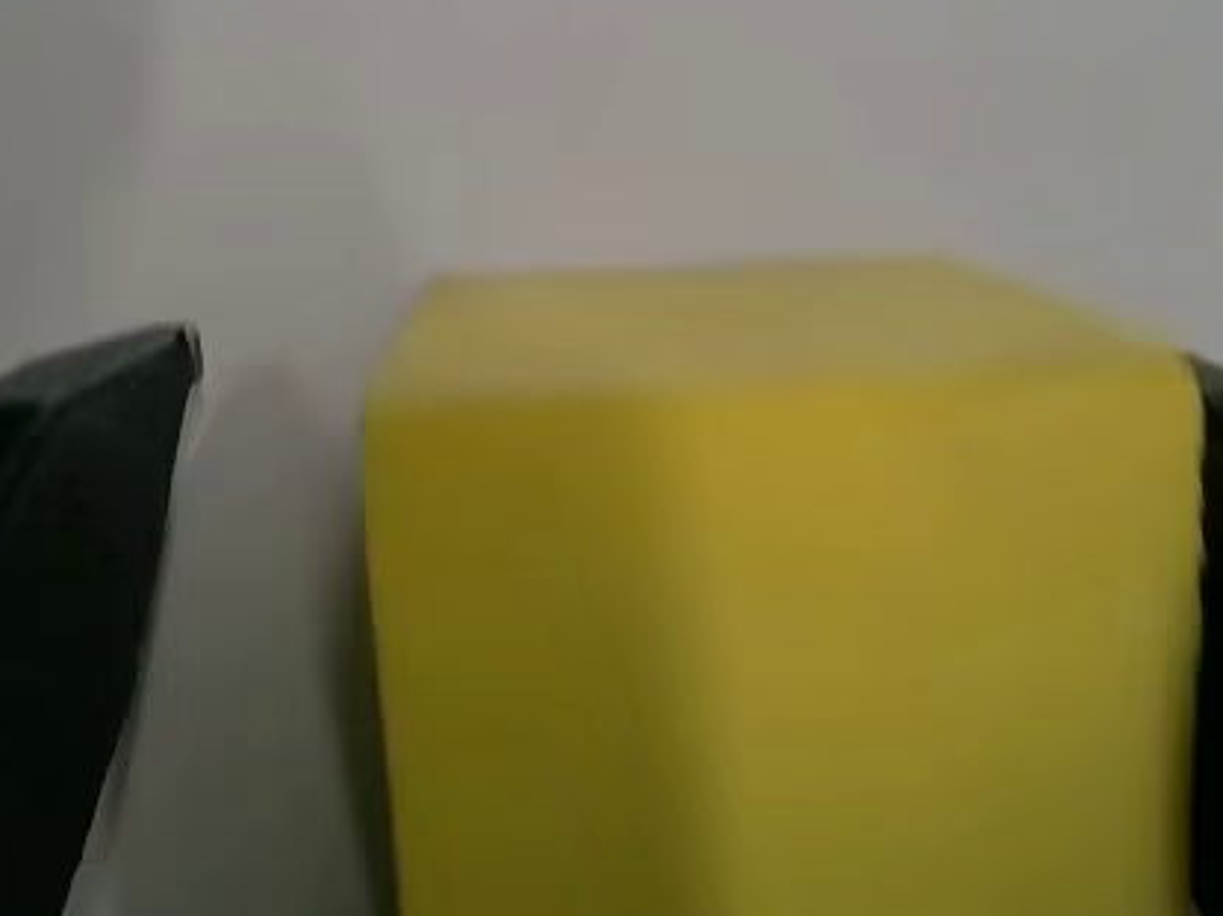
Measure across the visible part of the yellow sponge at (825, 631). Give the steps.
Actual size: about 4.9 cm
Opposite edges: (375, 631), (1195, 631)
Apparent size = 1195 - 375 = 820 px
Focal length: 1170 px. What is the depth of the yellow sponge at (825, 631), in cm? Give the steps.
Distance from the camera = focal length * actual size / apparent size = 1170 * 4.9 / 820 = 7.0 cm
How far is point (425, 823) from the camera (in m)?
0.07
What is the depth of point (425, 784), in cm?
6.5
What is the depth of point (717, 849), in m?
0.06
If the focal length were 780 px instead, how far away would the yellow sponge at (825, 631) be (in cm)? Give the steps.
Distance from the camera = focal length * actual size / apparent size = 780 * 4.9 / 820 = 4.7 cm
